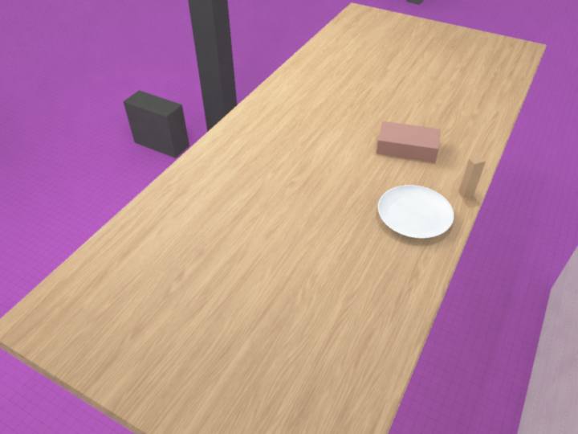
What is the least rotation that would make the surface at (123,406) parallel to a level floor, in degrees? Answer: Approx. 0°
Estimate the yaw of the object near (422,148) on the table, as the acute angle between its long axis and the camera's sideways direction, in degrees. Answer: Approx. 14°
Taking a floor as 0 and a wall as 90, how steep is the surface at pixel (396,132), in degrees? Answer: Approx. 0°
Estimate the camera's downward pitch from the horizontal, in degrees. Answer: Approx. 46°
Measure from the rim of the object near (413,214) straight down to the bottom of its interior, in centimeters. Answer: Approx. 1.2 centimetres
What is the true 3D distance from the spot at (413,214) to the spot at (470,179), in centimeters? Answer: Approx. 12.5 centimetres
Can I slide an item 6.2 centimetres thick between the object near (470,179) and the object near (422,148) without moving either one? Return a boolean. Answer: True
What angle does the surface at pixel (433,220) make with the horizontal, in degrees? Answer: Approx. 0°
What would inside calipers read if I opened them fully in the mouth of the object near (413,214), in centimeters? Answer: Approx. 13.2 centimetres
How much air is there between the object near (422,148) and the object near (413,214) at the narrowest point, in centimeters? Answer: Approx. 9.6 centimetres
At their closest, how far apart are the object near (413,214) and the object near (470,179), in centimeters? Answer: Approx. 4.4 centimetres
